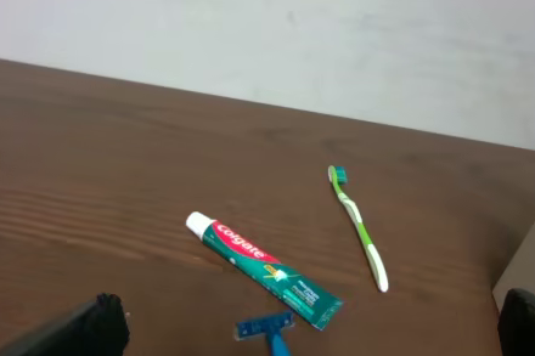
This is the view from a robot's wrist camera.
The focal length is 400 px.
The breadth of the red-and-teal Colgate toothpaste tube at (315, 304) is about 0.022 metres.
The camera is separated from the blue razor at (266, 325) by 0.280 metres.
